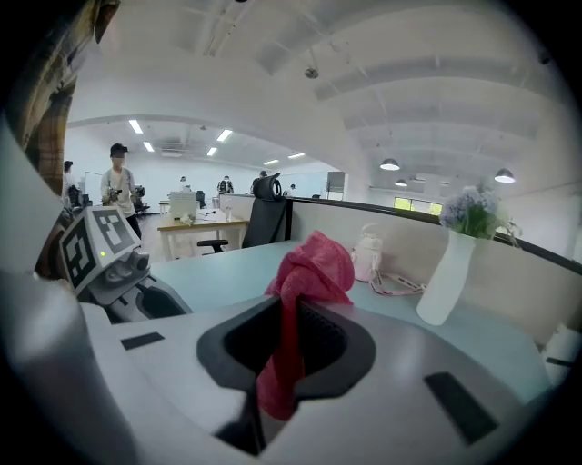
**So how far away from us is the cloth located at [306, 273] in this picture in mm? Number only.**
104

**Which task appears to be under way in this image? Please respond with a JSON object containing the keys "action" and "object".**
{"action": "holding in the gripper above the desk", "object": "pink cloth"}

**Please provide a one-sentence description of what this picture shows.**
A gripper holds a pink cloth over a pale blue-green desk with a small pale bag and a white vase of purple-blue flowers, in a bright open office with people in the background.

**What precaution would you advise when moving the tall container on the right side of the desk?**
Keep it upright and grip gently.

**What's farther from the viewpoint: the spot at pixel [219, 258] or the spot at pixel [416, 224]?**
spot at pixel [219, 258]

**Distance from the spot at pixel [315, 314] to the cloth located at [306, 273] in mm? Number only.**
33

